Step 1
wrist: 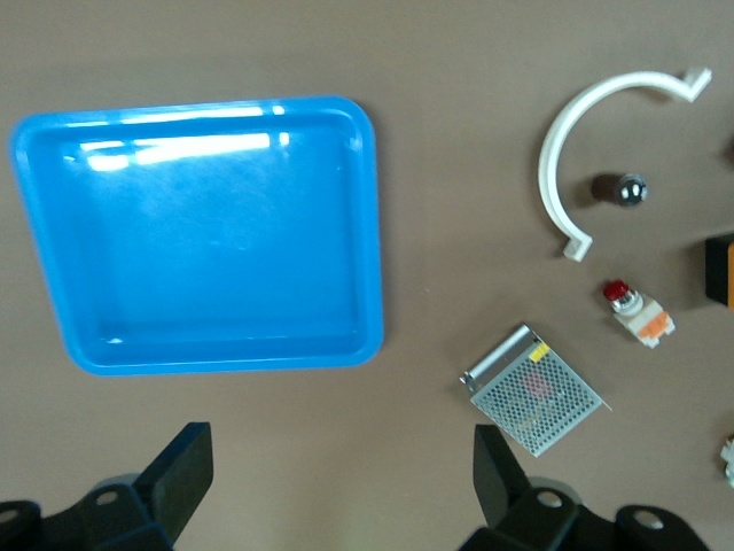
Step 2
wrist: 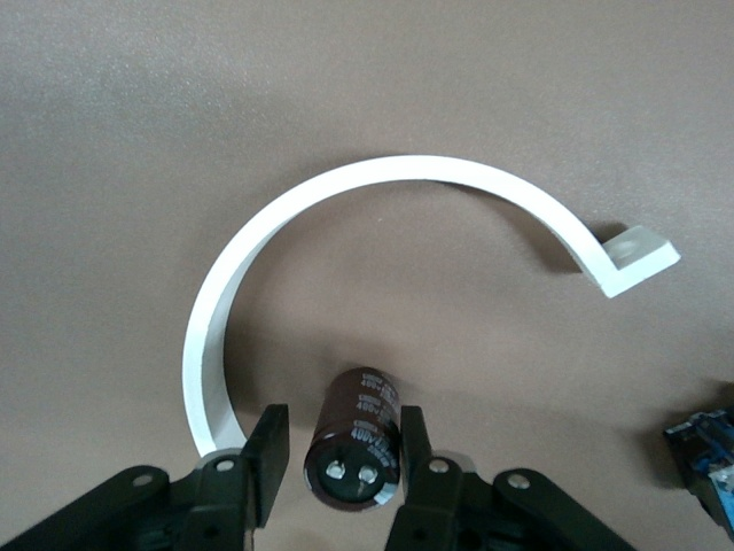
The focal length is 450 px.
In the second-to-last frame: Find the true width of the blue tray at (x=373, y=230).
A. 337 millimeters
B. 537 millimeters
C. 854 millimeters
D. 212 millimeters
A.
